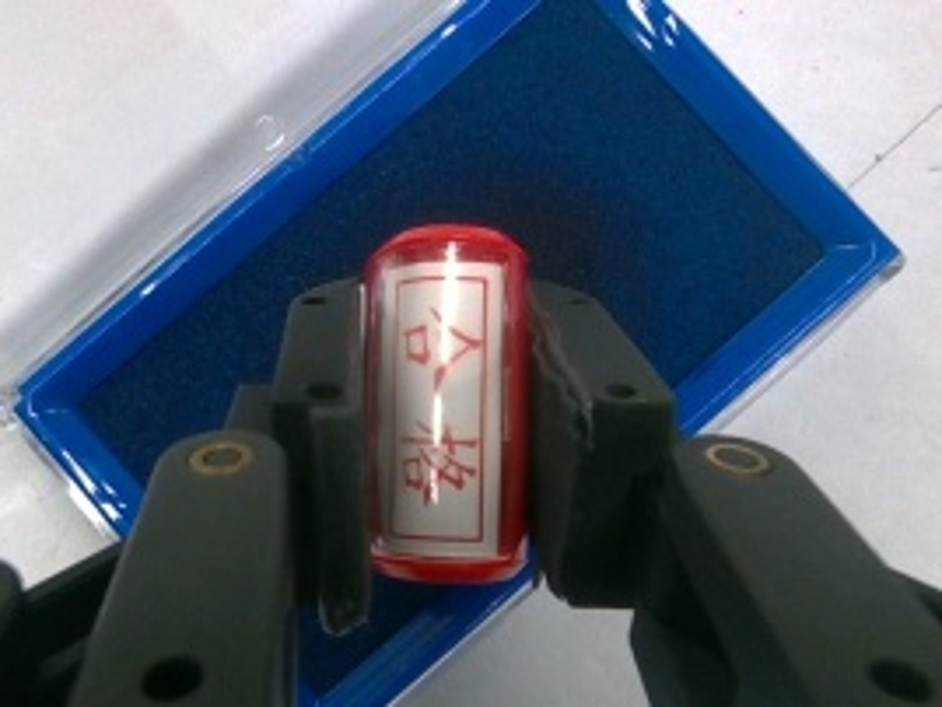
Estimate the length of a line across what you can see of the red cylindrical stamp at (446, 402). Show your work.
Real span ≈ 4.8 cm
Opposite edges: (446, 225), (446, 579)
Span in the image = 579 − 225 = 354 px
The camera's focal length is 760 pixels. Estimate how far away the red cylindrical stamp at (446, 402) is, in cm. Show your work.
Depth = focal length × real span ÷ span in the image = 760 × 4.8 ÷ 354 = 10.3 cm
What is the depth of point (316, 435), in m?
0.08
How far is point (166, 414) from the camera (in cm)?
13.2
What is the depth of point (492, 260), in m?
0.10
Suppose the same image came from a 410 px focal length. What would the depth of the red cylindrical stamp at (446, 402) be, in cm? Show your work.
Depth = focal length × real span ÷ span in the image = 410 × 4.8 ÷ 354 = 5.6 cm
